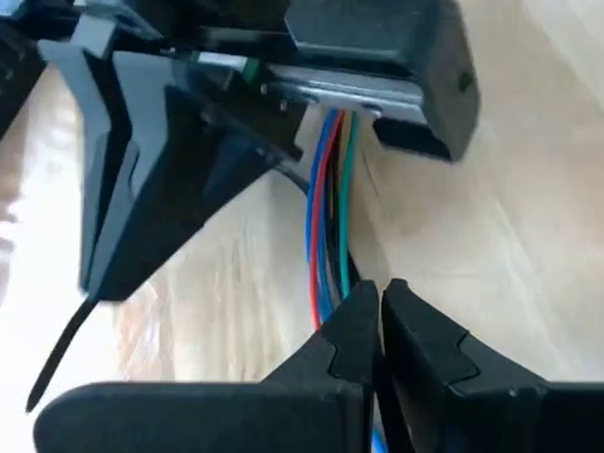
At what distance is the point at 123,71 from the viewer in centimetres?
12.0

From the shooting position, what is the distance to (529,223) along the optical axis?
0.417 ft

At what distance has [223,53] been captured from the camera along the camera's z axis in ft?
0.39

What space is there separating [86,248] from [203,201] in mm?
38

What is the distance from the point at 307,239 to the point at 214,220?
0.05 m

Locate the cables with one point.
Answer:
[331, 215]

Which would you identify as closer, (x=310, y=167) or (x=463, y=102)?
(x=463, y=102)

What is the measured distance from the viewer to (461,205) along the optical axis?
0.14 m

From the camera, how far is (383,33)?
2.90 inches

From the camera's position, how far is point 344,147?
167 millimetres

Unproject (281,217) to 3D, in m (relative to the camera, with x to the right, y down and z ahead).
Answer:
(-0.008, -0.004, 0.167)

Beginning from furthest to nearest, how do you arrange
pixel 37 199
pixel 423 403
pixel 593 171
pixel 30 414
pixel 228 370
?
1. pixel 37 199
2. pixel 30 414
3. pixel 228 370
4. pixel 593 171
5. pixel 423 403

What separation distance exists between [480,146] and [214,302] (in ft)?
0.39

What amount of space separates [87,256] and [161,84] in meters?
0.06

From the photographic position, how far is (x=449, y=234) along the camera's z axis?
13.7 centimetres

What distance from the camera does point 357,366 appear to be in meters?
0.06

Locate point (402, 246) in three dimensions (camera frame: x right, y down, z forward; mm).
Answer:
(36, 7, 142)

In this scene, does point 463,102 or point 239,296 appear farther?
point 239,296
